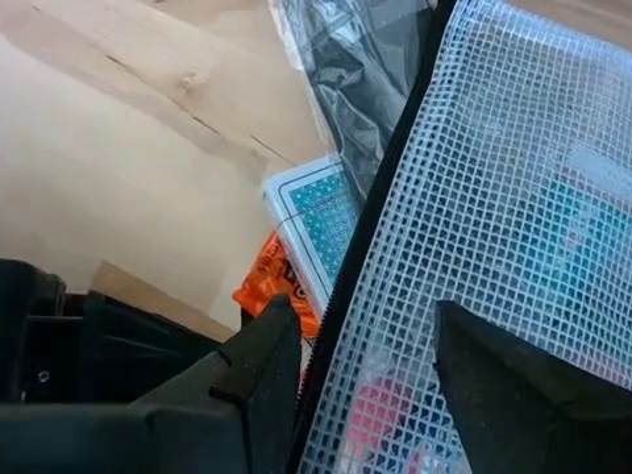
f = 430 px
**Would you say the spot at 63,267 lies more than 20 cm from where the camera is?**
Yep.

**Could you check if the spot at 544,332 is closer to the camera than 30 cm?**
Yep.

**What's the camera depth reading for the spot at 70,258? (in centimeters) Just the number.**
25.1

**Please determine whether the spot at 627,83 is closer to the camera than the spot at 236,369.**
Nope.

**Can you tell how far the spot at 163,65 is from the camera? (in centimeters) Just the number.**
23.1

